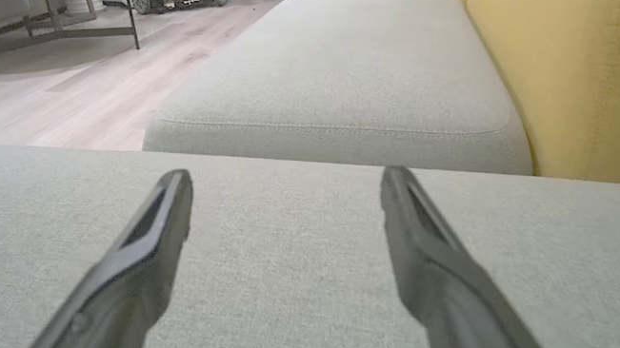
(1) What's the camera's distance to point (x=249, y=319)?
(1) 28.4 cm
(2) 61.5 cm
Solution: (1)
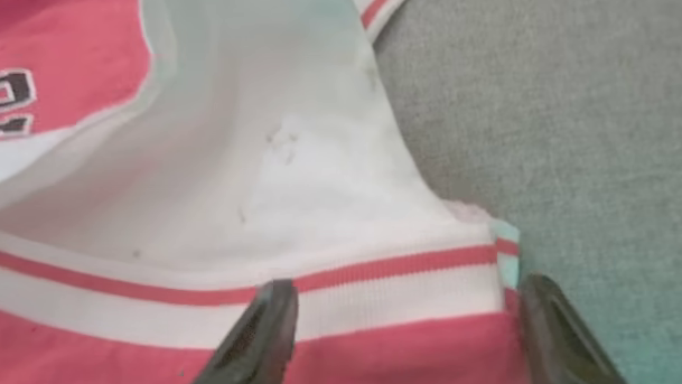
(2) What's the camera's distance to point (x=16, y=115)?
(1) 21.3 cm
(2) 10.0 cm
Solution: (1)
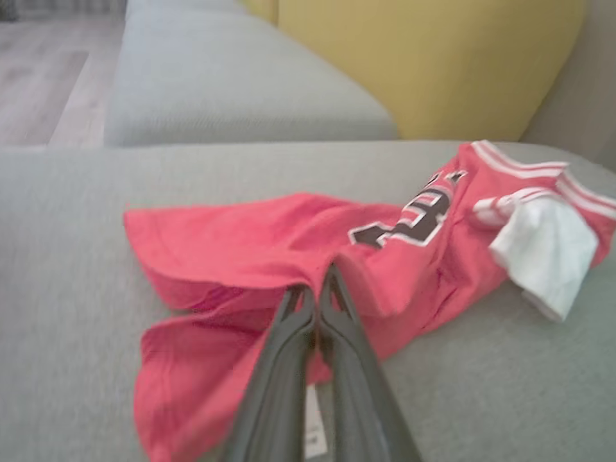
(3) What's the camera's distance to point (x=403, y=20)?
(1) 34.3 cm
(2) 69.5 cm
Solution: (2)
